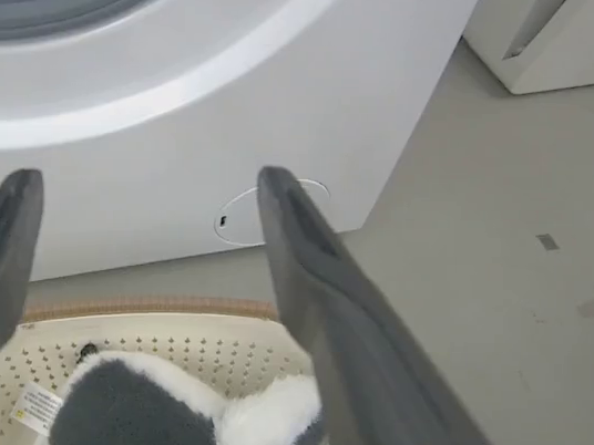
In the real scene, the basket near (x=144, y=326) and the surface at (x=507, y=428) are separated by 347 millimeters, point to point.
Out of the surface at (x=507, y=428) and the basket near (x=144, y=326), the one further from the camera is the surface at (x=507, y=428).
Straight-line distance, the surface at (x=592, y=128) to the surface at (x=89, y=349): 732 millimeters.
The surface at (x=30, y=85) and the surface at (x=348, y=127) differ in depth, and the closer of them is the surface at (x=30, y=85).
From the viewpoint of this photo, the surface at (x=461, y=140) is 781 millimeters away.
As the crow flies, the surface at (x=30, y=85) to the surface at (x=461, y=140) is 591 millimeters.
